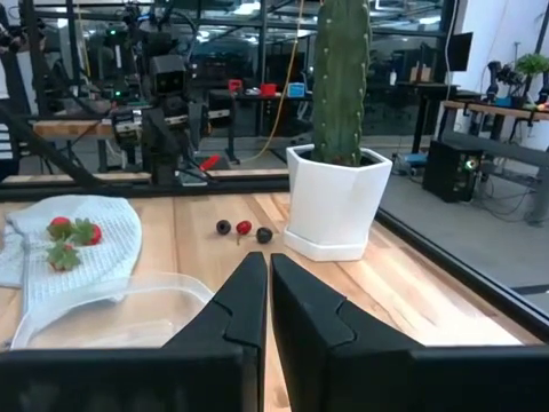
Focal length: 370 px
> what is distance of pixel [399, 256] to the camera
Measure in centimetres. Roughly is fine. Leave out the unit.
52
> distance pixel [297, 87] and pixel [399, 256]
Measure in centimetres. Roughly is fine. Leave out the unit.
356
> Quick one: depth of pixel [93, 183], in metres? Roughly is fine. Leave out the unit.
0.68
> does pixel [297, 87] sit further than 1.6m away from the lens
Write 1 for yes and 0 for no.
1
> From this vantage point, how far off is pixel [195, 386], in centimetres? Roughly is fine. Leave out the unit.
3
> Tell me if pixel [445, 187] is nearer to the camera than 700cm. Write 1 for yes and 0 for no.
1
